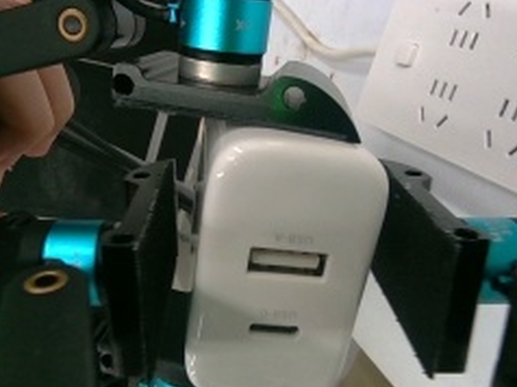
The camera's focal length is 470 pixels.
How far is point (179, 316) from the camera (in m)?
0.091
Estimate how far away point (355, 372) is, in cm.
44.9
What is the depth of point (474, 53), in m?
0.220
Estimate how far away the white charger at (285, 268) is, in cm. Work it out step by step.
Real size ≈ 2.4 cm
Edge pixels: (197, 257), (365, 279)
Size in the image = √((365 - 197)² + (279 - 257)²) = 169 px
Depth = focal length · real size / size in the image = 470 · 2.4 / 169 = 6.7 cm
